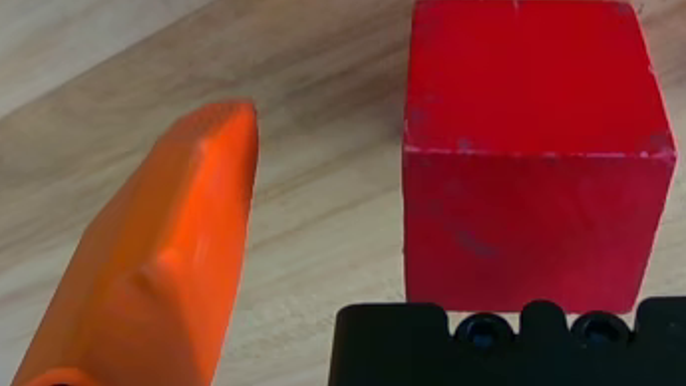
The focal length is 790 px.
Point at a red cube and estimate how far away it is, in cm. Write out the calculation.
Pixel: (537, 154)
Opposite edges: (402, 155), (675, 155)
Span in pixels = 675 − 402 = 273 px
Actual span ≈ 3.8 cm
Depth = focal length × actual span / span in pixels = 790 × 3.8 / 273 = 11.0 cm
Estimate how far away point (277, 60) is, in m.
0.155
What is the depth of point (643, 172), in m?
0.109
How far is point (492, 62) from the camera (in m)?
0.125
